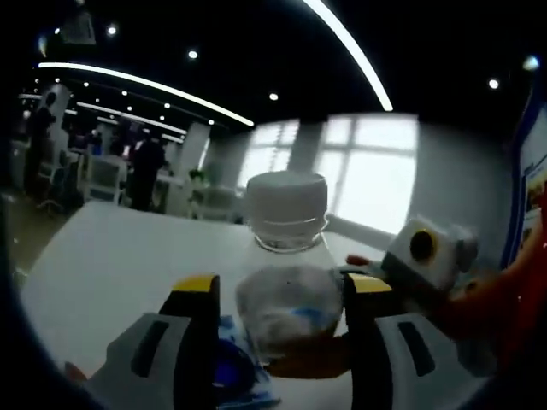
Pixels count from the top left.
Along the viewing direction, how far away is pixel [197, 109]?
Around 437.2 cm.
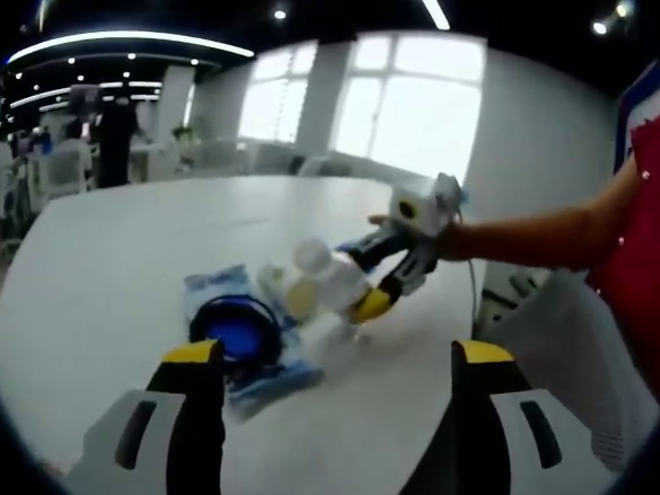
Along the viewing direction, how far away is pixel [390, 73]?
Around 224.7 cm.
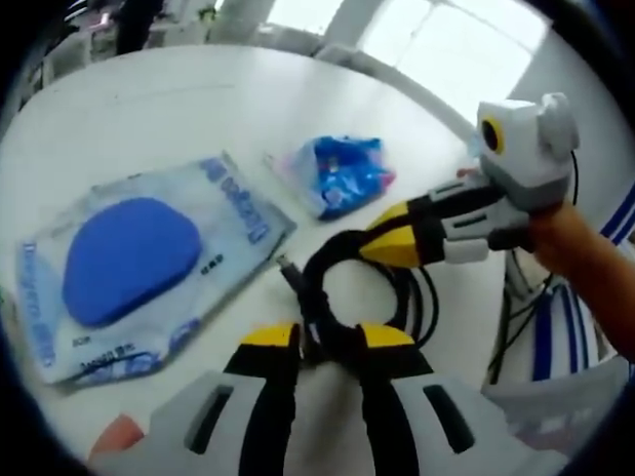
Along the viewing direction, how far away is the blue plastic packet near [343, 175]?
Around 21.0 cm.
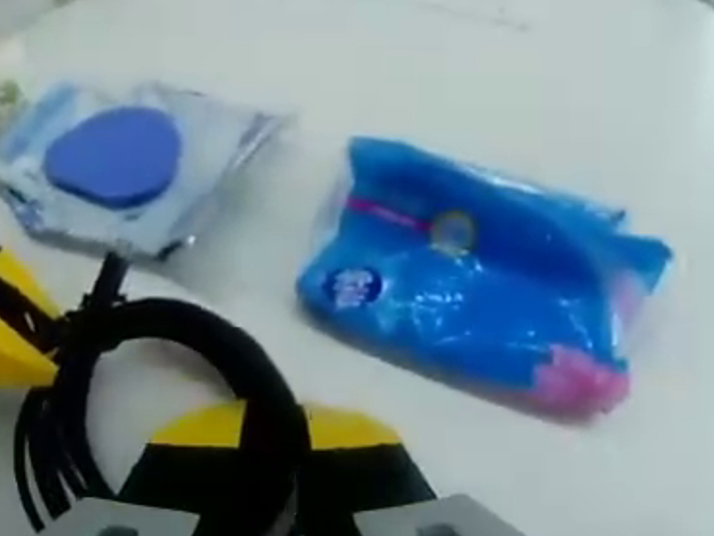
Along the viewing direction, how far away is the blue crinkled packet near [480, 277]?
Around 14.6 cm.
